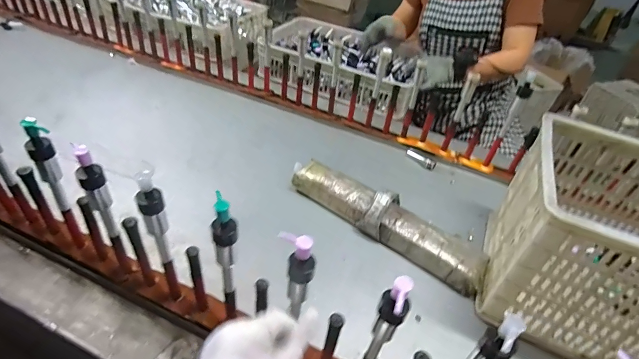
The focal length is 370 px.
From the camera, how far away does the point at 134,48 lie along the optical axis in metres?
1.134

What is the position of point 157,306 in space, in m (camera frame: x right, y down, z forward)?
(-0.252, 0.198, 0.577)

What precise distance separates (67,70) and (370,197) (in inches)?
37.80

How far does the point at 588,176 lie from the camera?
92.6 centimetres

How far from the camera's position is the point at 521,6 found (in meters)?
1.083

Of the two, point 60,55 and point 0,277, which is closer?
point 0,277

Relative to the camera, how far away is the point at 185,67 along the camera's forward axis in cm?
111.8

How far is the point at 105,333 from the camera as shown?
21.31 inches

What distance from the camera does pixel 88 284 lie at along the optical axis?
59.6 cm

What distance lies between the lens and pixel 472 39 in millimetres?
1122

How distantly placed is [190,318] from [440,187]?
62.8 centimetres

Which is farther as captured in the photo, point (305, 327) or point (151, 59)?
point (151, 59)

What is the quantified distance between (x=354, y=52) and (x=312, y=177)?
2.363 feet

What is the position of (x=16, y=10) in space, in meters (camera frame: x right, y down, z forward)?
(-0.971, -0.542, 1.190)

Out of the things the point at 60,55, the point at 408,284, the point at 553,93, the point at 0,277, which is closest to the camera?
the point at 408,284

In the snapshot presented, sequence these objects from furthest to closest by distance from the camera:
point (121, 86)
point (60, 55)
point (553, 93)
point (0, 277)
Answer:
point (553, 93) > point (60, 55) > point (121, 86) > point (0, 277)

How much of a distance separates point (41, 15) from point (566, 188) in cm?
161.9

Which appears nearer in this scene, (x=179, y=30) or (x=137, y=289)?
(x=137, y=289)

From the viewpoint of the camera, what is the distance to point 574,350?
589 mm

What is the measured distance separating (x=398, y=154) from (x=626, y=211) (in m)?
0.579

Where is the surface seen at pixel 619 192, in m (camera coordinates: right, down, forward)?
(0.736, 0.033, 0.911)

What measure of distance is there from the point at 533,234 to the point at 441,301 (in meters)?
0.224

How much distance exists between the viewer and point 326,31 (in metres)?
1.351
